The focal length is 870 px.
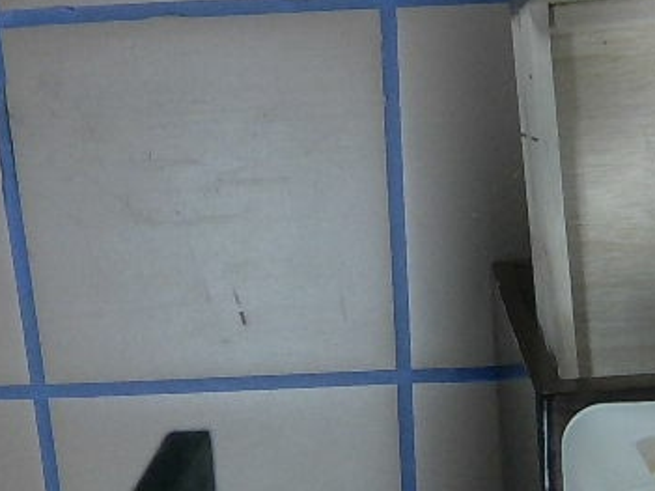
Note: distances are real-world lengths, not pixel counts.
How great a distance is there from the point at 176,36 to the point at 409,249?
0.19 meters

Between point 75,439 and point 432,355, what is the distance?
24.2 cm

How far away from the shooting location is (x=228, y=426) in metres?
0.58

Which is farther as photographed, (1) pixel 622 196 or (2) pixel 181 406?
(2) pixel 181 406

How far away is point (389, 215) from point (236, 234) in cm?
9.7

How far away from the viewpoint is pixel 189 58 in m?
0.53

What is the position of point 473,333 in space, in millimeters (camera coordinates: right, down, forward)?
(93, 56, 554)

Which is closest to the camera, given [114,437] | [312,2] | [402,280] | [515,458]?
[515,458]

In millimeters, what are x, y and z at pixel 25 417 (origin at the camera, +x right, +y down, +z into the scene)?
(-197, 112, 598)

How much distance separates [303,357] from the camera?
0.57 m

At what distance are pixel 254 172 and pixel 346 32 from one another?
0.10 meters

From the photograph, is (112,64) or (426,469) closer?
(112,64)

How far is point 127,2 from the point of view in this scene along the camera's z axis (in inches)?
20.82

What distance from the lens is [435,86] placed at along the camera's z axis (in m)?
0.52

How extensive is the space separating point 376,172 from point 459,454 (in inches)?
7.67

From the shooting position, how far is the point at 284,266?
1.824ft

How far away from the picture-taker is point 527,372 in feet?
1.21

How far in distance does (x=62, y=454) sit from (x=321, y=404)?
0.18m

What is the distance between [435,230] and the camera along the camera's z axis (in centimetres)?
54.1

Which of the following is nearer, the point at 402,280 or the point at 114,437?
the point at 402,280

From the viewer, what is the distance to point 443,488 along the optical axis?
580 millimetres

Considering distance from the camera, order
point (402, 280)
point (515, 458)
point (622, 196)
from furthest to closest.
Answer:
1. point (402, 280)
2. point (515, 458)
3. point (622, 196)

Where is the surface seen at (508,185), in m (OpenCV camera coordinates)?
(0.111, -0.037, 0.530)
